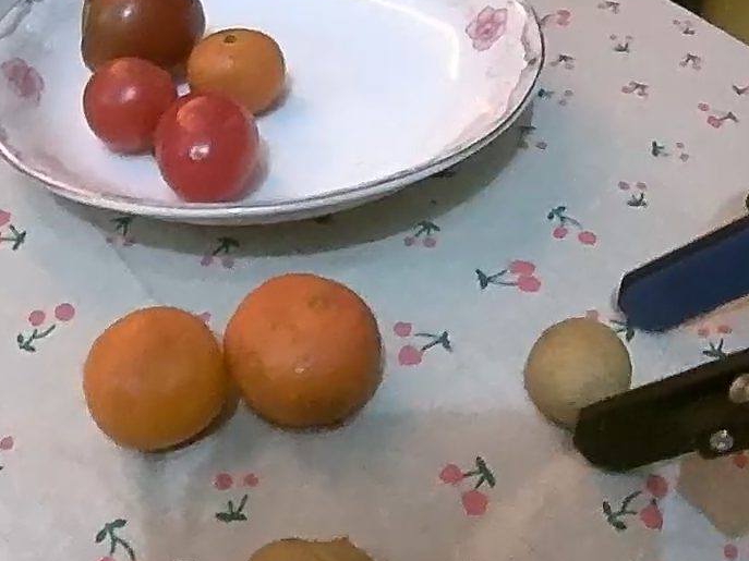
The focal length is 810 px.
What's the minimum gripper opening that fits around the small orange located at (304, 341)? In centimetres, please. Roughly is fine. 3 centimetres wide.
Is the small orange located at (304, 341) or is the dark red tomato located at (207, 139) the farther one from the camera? The dark red tomato is the farther one.
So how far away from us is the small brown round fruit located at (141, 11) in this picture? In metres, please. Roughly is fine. It's about 0.23 metres away.
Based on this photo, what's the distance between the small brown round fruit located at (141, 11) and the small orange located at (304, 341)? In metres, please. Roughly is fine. My estimate is 0.14 metres.
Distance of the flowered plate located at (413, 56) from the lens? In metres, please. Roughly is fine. Approximately 0.27 metres.
